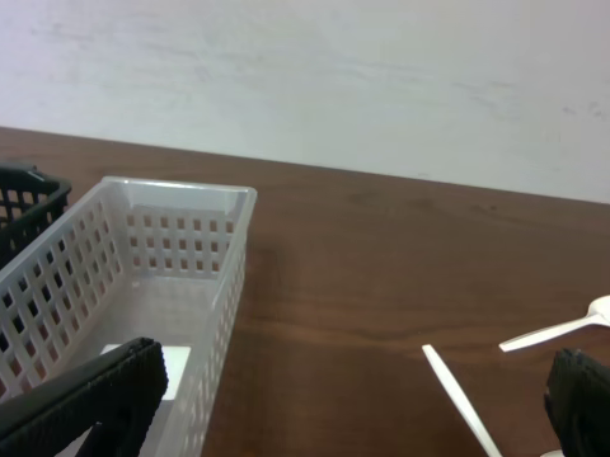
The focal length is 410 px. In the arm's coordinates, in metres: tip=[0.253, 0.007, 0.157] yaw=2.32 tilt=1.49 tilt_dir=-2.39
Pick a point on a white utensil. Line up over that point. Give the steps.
White utensil: pixel (456, 395)
Spot straight below the gripper: below the image
Offset right in the image ≈ 0.086 m
Offset up in the image ≈ 0.138 m
Image right, in the arm's axes = (cos(yaw), sin(yaw)) = (cos(2.32), sin(2.32)) = (-0.681, 0.732)
Image up, in the arm's axes = (-sin(yaw), cos(yaw)) = (-0.732, -0.681)
Move = offset right × image right + offset up × image up = 0.086 × (-0.681, 0.732) + 0.138 × (-0.732, -0.681) = (-0.160, -0.031) m
New position = tip + move = (0.253, 0.007) + (-0.160, -0.031) = (0.093, -0.024) m
Length of the move = √((-0.160)² + (-0.031)²) = 0.163 m
Lined up before the move (within 0.02 m)? 0.163 ≥ 0.02, so no
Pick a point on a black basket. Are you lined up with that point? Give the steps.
Black basket: pixel (8, 198)
Spot straight below the gripper: below the image
Offset right in the image ≈ -0.279 m
Offset up in the image ≈ 0.234 m
Image right, in the arm's axes = (cos(yaw), sin(yaw)) = (cos(2.32), sin(2.32)) = (-0.681, 0.732)
Image up, in the arm's axes = (-sin(yaw), cos(yaw)) = (-0.732, -0.681)
Move = offset right × image right + offset up × image up = -0.279 × (-0.681, 0.732) + 0.234 × (-0.732, -0.681) = (0.019, -0.364) m
New position = tip + move = (0.253, 0.007) + (0.019, -0.364) = (0.272, -0.357) m
Length of the move = √(0.019² + (-0.364)²) = 0.364 m
Lined up (within 0.02 m)? 0.364 ≥ 0.02, so no
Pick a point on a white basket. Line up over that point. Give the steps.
White basket: pixel (130, 272)
Spot straight below the gripper: below the image
Offset right in the image ≈ -0.192 m
Offset up in the image ≈ 0.232 m
Image right, in the arm's axes = (cos(yaw), sin(yaw)) = (cos(2.32), sin(2.32)) = (-0.681, 0.732)
Image up, in the arm's axes = (-sin(yaw), cos(yaw)) = (-0.732, -0.681)
Move = offset right × image right + offset up × image up = -0.192 × (-0.681, 0.732) + 0.232 × (-0.732, -0.681) = (-0.039, -0.299) m
New position = tip + move = (0.253, 0.007) + (-0.039, -0.299) = (0.214, -0.292) m
Length of the move = √((-0.039)² + (-0.299)²) = 0.302 m
Lined up before the move (within 0.02 m)? 0.302 ≥ 0.02, so no
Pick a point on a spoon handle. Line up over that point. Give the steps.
Spoon handle: pixel (536, 337)
Spot straight below the gripper: below the image
Offset right in the image ≈ 0.172 m
Offset up in the image ≈ 0.205 m
Image right, in the arm's axes = (cos(yaw), sin(yaw)) = (cos(2.32), sin(2.32)) = (-0.681, 0.732)
Image up, in the arm's axes = (-sin(yaw), cos(yaw)) = (-0.732, -0.681)
Move = offset right × image right + offset up × image up = 0.172 × (-0.681, 0.732) + 0.205 × (-0.732, -0.681) = (-0.267, -0.014) m
New position = tip + move = (0.253, 0.007) + (-0.267, -0.014) = (-0.014, -0.007) m
Length of the move = √((-0.267)² + (-0.014)²) = 0.267 m
Lined up before the move (within 0.02 m)? 0.267 ≥ 0.02, so no
